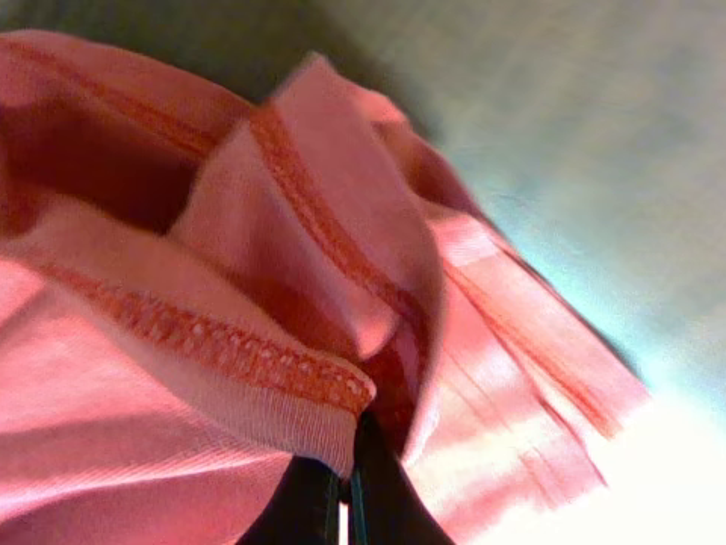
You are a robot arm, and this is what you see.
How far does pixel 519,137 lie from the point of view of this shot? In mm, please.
126

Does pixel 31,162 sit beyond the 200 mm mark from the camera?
no

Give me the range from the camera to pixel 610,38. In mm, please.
118

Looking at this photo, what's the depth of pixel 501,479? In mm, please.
157

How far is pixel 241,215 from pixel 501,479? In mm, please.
118

